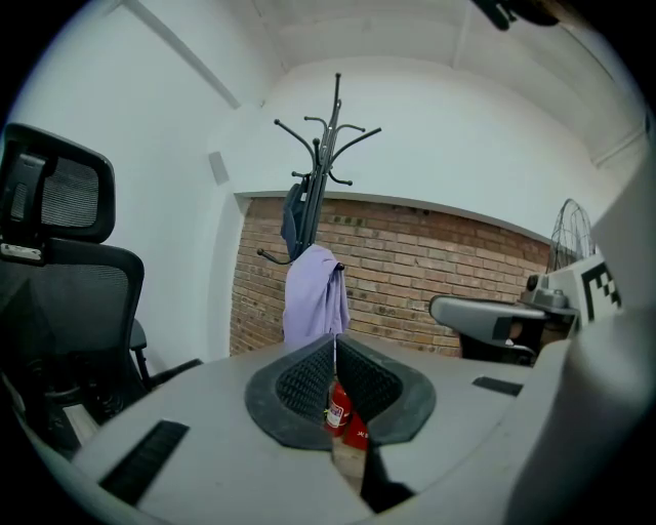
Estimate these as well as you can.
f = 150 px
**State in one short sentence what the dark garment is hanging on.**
The dark garment is hanging on the coat rack.

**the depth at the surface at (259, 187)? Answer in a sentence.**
The range from the camera to the surface at (259, 187) is 872 millimeters.

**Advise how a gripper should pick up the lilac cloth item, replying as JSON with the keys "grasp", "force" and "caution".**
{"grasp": "pinch a fold of the fabric near the top", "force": "gentle but firm enough that the cloth does not slip", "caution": "lift it clear before pulling away so it does not snag or tip what it hangs on"}

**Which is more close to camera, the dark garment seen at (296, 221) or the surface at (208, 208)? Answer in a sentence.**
Looking at the dark garment seen at (296, 221) and the surface at (208, 208), the camera sits closer to the dark garment seen at (296, 221).

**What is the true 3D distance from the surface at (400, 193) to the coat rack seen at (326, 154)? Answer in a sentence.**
The surface at (400, 193) and the coat rack seen at (326, 154) are 411 millimeters apart.

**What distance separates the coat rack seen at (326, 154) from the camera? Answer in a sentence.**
In this image, the depth of the coat rack seen at (326, 154) is roughly 455 millimeters.

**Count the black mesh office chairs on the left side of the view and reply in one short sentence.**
There is one black mesh office chair on the left.

